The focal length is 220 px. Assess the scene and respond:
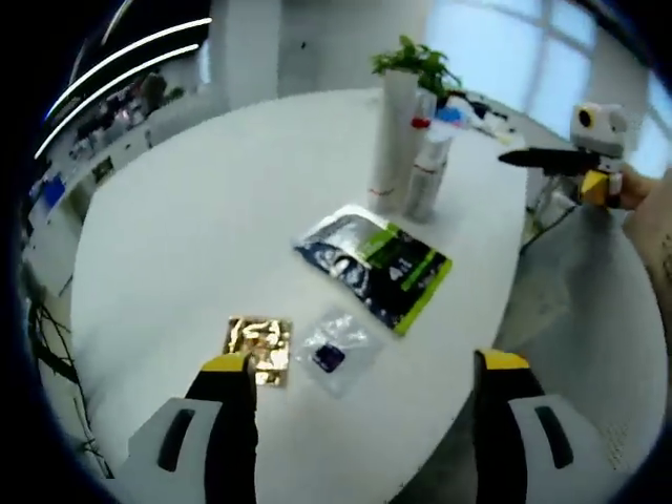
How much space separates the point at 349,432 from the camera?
135 millimetres

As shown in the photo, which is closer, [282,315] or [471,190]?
[282,315]

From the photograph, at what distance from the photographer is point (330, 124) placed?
1.840 feet

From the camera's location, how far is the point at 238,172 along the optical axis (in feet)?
1.169

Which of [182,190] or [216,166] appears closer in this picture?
[182,190]

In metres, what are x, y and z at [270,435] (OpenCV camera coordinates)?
(-0.068, 0.140, 0.124)

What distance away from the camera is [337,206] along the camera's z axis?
303 mm

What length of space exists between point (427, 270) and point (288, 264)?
154 millimetres

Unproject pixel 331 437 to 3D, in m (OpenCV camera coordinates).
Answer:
(-0.020, 0.139, 0.131)

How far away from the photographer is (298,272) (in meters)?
0.228

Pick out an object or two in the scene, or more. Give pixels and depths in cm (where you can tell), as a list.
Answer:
- white bottle (426, 180): 24.2 cm
- gold foil sachet (258, 349): 17.1 cm
- potted plant (411, 63)
- tall white tube (393, 142): 22.1 cm
- clear sachet (334, 352)
- green-and-black pouch (377, 268): 23.6 cm

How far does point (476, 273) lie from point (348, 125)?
54.2 cm

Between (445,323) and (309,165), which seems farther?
(309,165)

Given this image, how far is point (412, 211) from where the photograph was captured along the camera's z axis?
0.285 m

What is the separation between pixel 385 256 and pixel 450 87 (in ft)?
3.586

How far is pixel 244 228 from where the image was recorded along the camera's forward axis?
0.862ft

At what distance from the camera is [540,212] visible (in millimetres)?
1402

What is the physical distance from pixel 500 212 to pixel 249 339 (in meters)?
0.432
